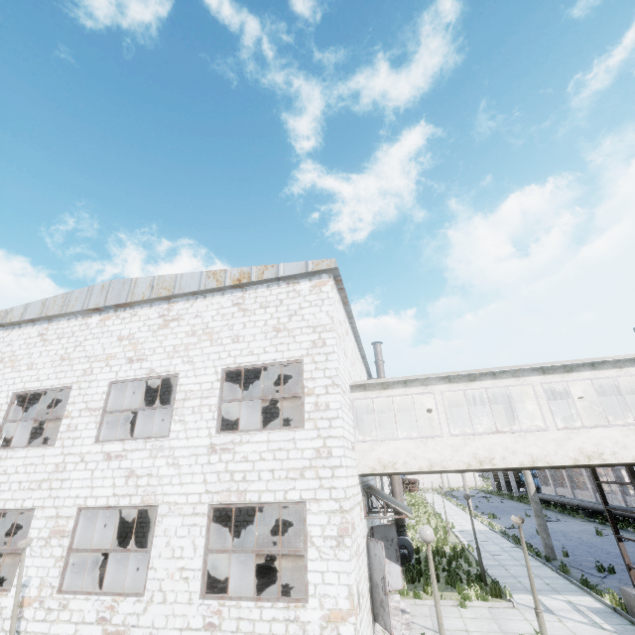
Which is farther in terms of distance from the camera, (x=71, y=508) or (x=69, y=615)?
(x=71, y=508)

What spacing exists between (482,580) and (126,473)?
15.3 meters

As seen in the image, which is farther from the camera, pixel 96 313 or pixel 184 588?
pixel 96 313

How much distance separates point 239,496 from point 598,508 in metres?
32.9

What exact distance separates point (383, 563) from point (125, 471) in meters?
8.48

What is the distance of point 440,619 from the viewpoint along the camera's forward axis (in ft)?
19.9

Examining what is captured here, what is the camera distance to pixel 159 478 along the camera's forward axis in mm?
9672

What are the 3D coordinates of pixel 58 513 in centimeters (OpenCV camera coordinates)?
(-813, 614, 995)

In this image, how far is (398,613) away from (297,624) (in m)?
4.83

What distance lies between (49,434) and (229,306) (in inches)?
628

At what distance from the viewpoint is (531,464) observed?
32.2ft

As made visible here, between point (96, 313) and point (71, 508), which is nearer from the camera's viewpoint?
point (71, 508)

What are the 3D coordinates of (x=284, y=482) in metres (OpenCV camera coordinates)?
(-0.92, 4.58, 8.80)

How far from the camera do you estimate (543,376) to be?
1076 cm

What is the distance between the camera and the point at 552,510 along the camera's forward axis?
33719 mm

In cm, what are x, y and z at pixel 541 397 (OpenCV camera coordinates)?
(740, 264, 1051)

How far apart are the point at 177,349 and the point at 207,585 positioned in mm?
10651

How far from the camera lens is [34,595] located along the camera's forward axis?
9.08 m

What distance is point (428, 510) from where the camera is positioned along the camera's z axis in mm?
36812

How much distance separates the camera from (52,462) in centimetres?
1077

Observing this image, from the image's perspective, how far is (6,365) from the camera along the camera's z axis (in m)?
13.2

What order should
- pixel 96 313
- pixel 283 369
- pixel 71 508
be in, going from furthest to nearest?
1. pixel 283 369
2. pixel 96 313
3. pixel 71 508

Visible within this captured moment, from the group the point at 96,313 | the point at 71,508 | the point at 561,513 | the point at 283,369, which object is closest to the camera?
the point at 71,508
